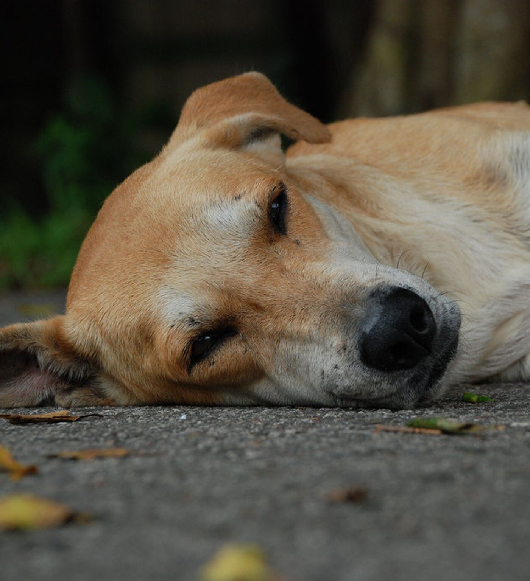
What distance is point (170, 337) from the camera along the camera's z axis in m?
3.32

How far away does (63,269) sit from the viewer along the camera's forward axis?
351 inches

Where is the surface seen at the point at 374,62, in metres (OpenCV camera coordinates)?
(1.15, -2.39, 8.67)

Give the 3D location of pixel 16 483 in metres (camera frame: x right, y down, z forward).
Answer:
(-0.61, 0.47, 2.01)

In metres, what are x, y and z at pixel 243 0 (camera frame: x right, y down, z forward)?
(-0.31, -4.16, 11.85)

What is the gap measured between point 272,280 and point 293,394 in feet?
1.60

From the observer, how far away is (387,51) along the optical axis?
8531 mm

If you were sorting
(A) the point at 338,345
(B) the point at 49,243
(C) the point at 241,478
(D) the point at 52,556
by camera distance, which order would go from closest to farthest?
1. (D) the point at 52,556
2. (C) the point at 241,478
3. (A) the point at 338,345
4. (B) the point at 49,243

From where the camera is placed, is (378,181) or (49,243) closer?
(378,181)

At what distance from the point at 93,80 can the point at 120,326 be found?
25.1ft

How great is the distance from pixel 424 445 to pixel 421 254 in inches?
69.1

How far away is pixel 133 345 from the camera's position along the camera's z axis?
3.56 m

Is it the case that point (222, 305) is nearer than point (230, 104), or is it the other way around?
point (222, 305)

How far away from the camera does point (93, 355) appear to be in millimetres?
3828

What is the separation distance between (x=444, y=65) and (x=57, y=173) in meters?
4.76

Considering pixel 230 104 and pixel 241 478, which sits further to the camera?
pixel 230 104

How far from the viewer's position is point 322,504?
1.75m

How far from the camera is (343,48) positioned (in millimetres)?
11242

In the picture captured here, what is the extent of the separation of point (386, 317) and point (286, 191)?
0.93 metres

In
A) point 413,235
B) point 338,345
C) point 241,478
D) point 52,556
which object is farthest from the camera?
point 413,235

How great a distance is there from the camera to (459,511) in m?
1.67

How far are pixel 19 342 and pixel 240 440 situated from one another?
168cm

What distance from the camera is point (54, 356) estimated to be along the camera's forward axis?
384 centimetres
